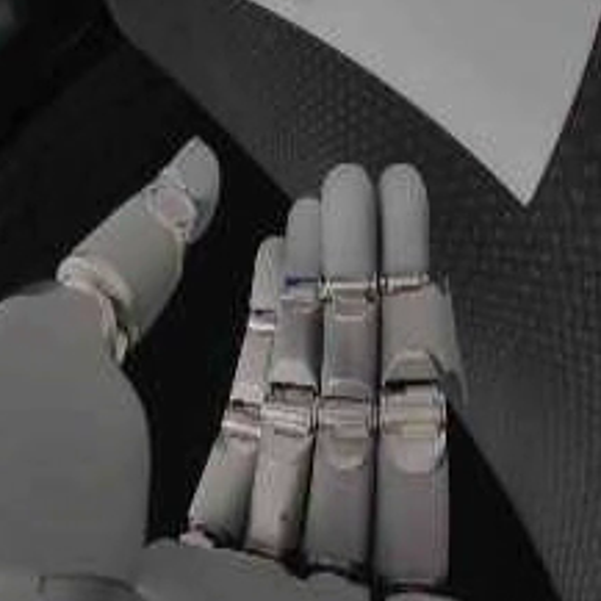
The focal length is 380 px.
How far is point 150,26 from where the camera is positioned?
0.545 metres

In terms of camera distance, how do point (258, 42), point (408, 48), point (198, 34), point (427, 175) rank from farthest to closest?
point (198, 34) > point (258, 42) > point (427, 175) > point (408, 48)

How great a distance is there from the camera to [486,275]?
0.235 meters

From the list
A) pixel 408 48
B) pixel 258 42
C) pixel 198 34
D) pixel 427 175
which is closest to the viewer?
pixel 408 48

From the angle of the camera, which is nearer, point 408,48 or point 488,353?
point 408,48

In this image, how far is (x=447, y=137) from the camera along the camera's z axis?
20.2 cm

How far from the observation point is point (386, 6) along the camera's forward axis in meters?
0.179

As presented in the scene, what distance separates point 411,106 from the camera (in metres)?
0.212

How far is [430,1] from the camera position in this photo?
0.514 feet

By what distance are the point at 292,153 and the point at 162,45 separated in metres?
0.358

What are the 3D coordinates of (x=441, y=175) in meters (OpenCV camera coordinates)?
(0.087, -0.058, 0.223)

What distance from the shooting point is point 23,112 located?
1.159m

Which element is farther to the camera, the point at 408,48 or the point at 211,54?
the point at 211,54

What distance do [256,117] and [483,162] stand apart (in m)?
0.293

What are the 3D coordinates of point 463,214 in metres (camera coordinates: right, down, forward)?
(0.100, -0.041, 0.225)

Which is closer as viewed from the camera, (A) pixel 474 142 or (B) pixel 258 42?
(A) pixel 474 142

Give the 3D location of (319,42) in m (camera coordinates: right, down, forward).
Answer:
(0.021, -0.140, 0.245)

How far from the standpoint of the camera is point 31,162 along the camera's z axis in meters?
1.174

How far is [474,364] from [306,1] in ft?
0.791

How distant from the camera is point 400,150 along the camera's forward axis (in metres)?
0.246

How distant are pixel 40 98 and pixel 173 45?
1.113 metres

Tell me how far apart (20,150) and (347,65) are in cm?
152.9

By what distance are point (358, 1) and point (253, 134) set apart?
27.8 cm
